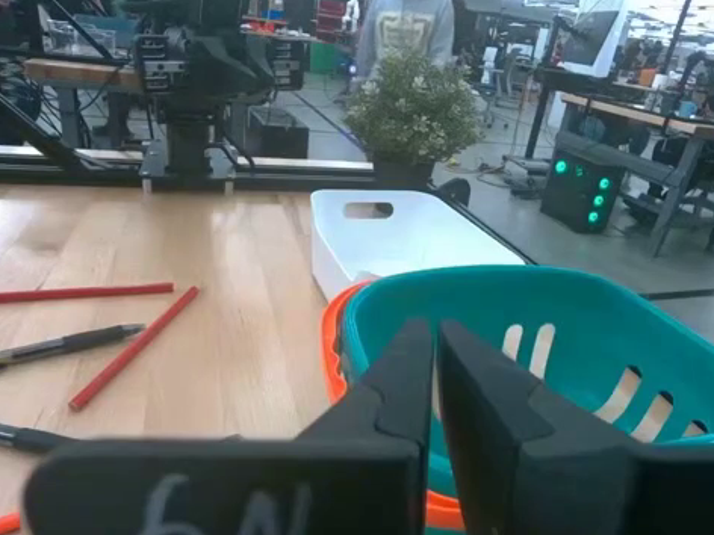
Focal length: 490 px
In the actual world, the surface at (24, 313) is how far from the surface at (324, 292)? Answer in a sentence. In the real scene, the surface at (24, 313) and the surface at (324, 292) are separated by 244 mm, point to point.
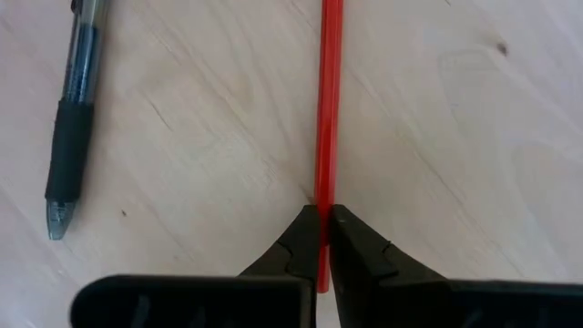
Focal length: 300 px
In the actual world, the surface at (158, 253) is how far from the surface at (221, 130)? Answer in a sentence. In the real scene, the surface at (158, 253) and the surface at (221, 130) are separated by 52 mm, point to point.
